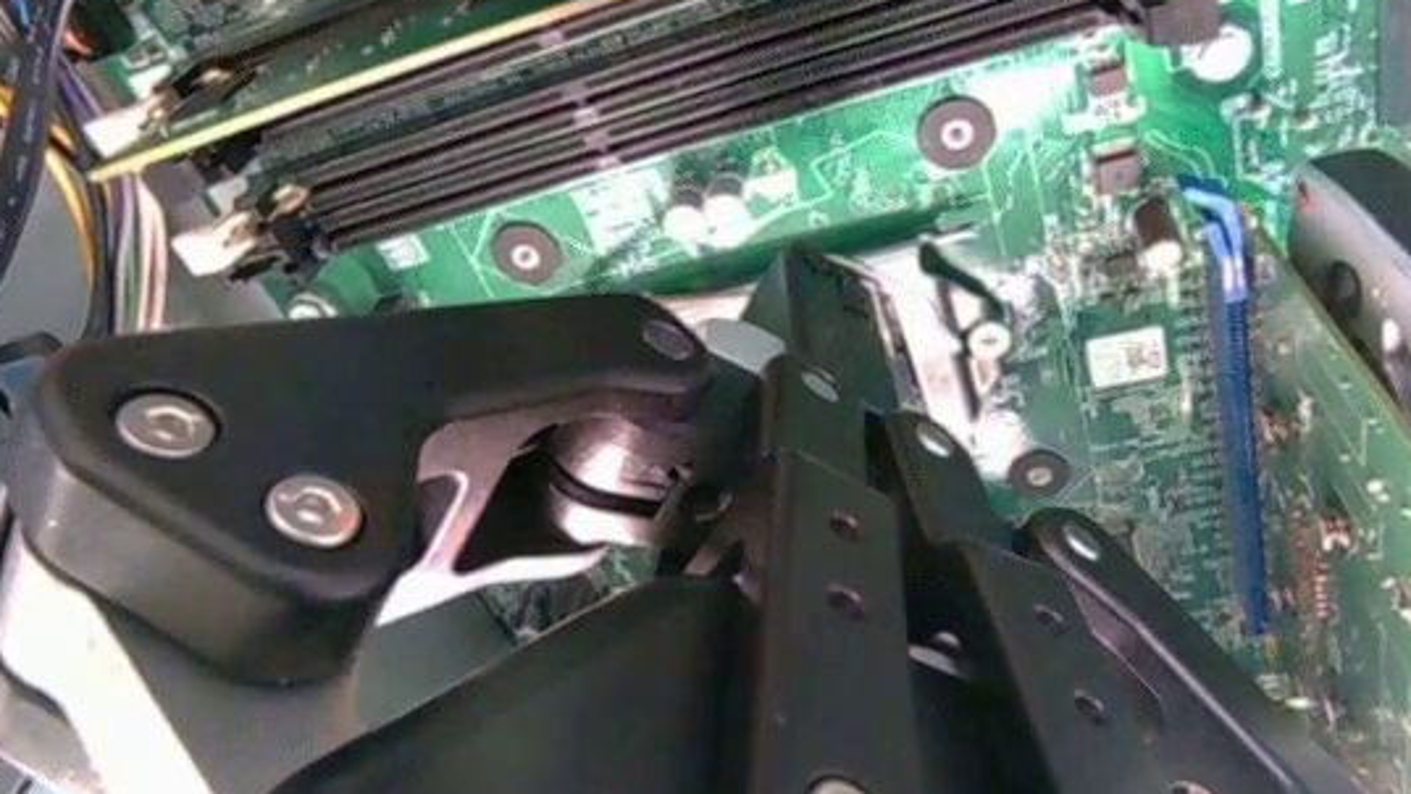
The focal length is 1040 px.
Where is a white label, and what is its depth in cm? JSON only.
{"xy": [1133, 356], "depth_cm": 18.7}
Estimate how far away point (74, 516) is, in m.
0.07
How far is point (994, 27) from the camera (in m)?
0.15
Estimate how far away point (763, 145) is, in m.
0.17
